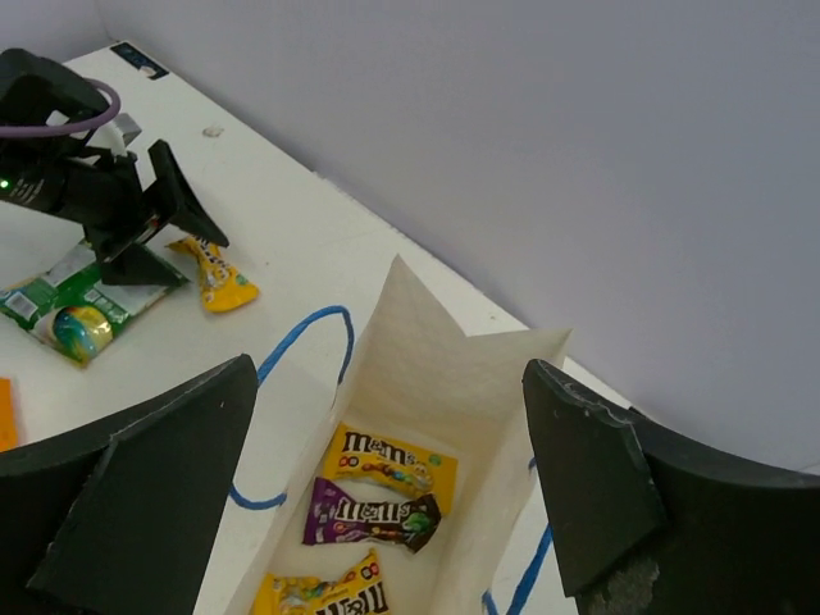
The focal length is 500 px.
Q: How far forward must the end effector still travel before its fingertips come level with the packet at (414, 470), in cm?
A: The packet at (414, 470) is 12.0 centimeters ahead.
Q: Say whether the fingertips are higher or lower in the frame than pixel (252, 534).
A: In the frame, the fingertips appear higher than pixel (252, 534).
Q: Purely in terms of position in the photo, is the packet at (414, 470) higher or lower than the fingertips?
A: The packet at (414, 470) is lower in the photo.
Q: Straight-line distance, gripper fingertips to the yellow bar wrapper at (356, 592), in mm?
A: roughly 379 millimeters
